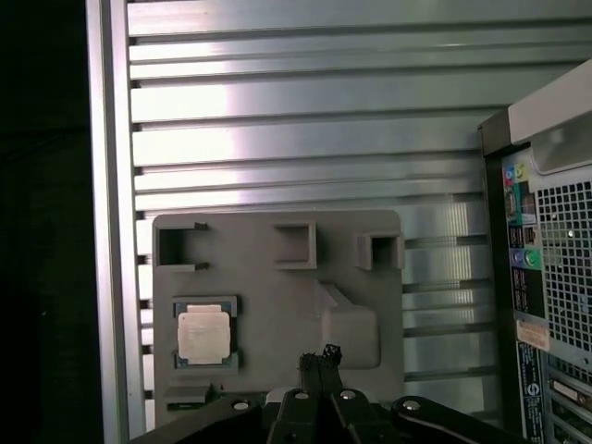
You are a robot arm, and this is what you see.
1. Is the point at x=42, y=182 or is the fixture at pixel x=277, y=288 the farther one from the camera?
The point at x=42, y=182
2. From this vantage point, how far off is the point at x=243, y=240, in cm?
About 32.2 cm
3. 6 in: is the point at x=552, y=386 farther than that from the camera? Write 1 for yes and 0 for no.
1
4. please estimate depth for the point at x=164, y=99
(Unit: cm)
About 33.1 cm
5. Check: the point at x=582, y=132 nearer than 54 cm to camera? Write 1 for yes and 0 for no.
1
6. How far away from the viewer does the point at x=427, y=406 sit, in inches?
About 4.2 in
